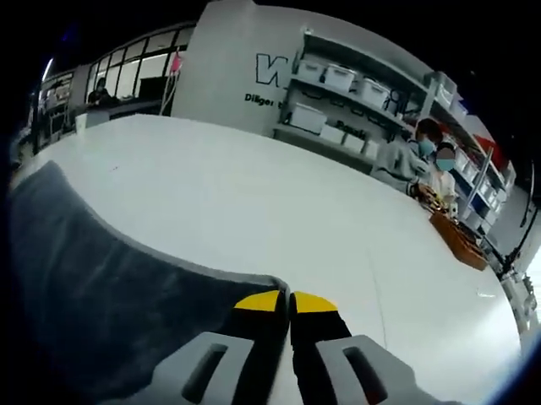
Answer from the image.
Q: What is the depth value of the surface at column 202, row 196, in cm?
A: I'd estimate 25.0 centimetres.
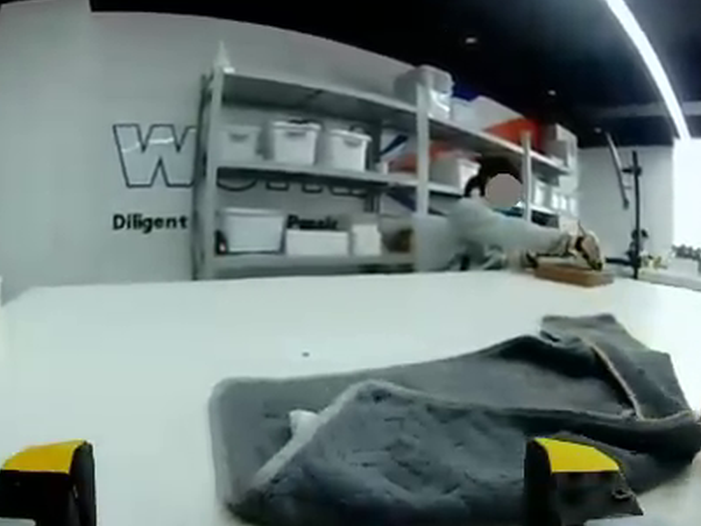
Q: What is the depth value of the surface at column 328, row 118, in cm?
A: I'd estimate 290.7 centimetres.
